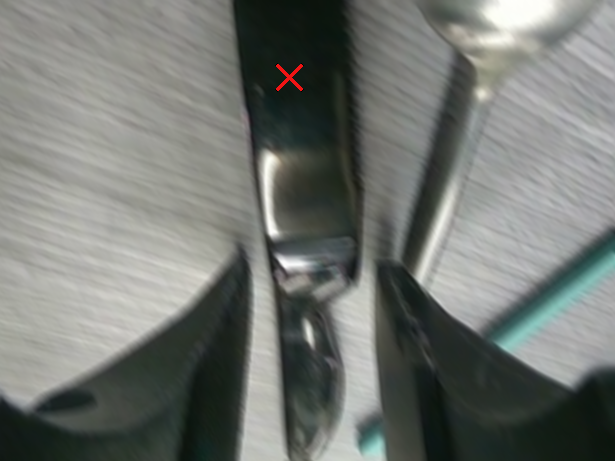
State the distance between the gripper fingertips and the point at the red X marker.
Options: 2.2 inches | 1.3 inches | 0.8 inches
2.2 inches
